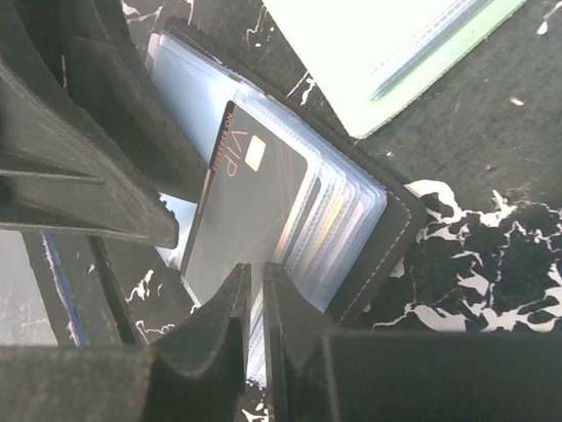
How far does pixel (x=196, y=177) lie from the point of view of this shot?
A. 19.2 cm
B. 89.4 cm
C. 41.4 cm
A
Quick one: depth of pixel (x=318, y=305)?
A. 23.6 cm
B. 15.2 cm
B
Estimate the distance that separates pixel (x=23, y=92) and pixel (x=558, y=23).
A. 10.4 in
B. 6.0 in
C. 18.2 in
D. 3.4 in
B
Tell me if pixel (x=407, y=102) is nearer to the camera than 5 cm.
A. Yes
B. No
B
